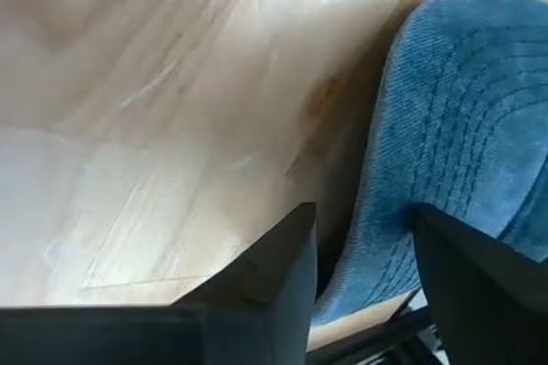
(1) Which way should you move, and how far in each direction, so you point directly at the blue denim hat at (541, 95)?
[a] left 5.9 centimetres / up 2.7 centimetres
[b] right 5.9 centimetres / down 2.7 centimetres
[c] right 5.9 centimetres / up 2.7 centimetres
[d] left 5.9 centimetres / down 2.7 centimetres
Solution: [c]
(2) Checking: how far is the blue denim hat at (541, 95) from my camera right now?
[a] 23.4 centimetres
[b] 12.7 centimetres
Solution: [b]
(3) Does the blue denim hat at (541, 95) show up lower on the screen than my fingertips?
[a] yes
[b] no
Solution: [b]
